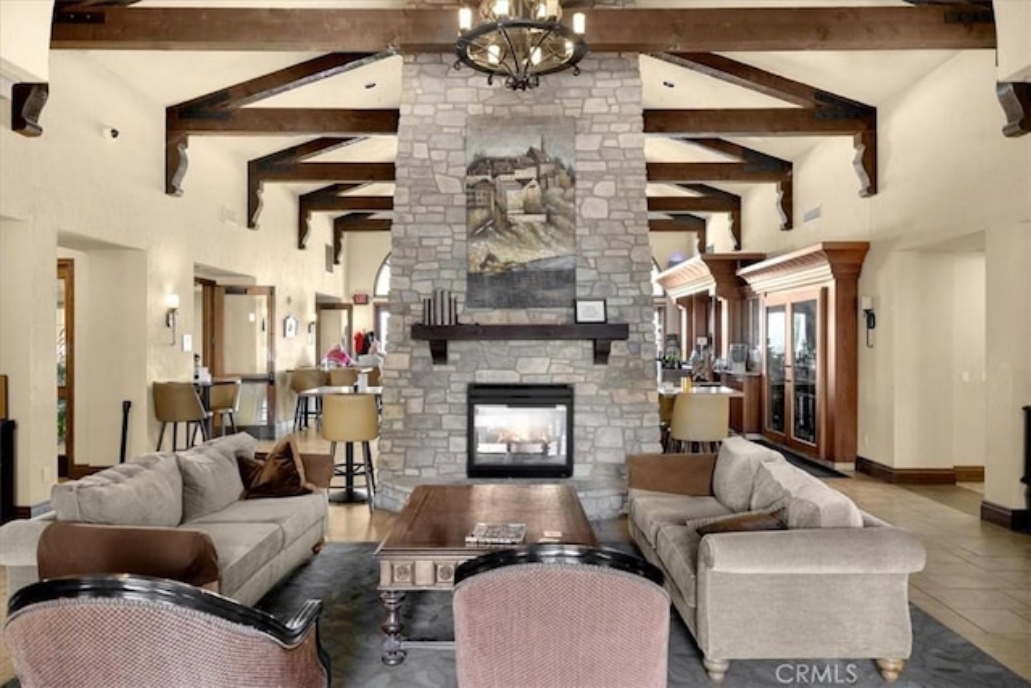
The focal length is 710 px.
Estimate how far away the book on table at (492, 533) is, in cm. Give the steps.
Edges: (466, 536), (525, 536)
Real size ≈ 28.8 cm
Size in pixels = 525 − 466 = 59 px
Distance from the camera = focal length × real size / size in pixels = 710 × 28.8 / 59 = 346.6 cm
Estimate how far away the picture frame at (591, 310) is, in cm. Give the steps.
Edges: (574, 310), (606, 310)
Real size ≈ 28.0 cm
Size in pixels = 606 − 574 = 32 px
Distance from the camera = focal length × real size / size in pixels = 710 × 28.0 / 32 = 621.2 cm
